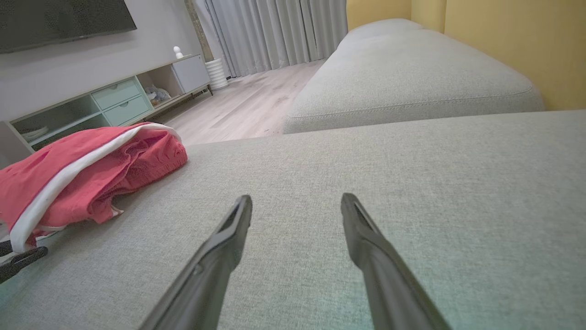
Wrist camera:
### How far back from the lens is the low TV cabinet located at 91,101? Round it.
1.7 m

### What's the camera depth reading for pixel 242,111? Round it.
1.9 m

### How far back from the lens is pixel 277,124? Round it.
1.5 m

